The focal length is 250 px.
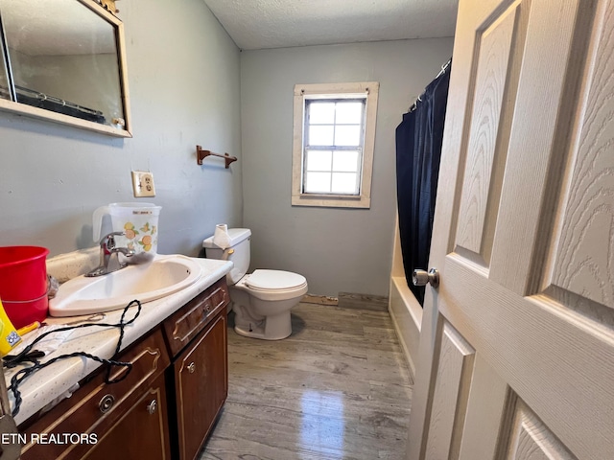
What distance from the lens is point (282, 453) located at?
1.08m

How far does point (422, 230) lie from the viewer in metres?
1.59

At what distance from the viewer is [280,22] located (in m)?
1.80

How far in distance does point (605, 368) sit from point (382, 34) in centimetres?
234

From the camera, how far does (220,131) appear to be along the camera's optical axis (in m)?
1.92

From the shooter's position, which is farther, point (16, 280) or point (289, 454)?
point (289, 454)

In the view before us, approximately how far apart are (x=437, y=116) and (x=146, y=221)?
150cm

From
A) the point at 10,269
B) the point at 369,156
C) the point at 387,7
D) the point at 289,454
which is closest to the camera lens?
the point at 10,269

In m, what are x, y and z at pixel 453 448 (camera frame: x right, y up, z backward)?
(0.38, -0.57, -0.65)

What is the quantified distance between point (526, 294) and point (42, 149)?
4.33 ft

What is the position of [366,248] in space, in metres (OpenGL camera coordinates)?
(0.54, -0.17, -2.30)

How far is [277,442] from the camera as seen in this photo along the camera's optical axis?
1132 millimetres

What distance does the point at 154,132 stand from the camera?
1259mm

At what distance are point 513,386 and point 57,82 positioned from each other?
147cm

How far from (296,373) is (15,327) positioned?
1.32m

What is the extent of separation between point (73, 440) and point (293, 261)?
1.95 m

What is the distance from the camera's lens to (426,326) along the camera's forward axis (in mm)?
868

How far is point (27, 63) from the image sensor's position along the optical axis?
734 millimetres

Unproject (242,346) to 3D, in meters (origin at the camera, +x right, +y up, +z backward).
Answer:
(-0.46, -0.83, -1.78)

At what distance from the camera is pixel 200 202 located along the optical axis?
1700 millimetres

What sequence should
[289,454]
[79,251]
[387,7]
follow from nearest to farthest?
[79,251] → [289,454] → [387,7]

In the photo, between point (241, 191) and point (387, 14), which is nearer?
point (387, 14)
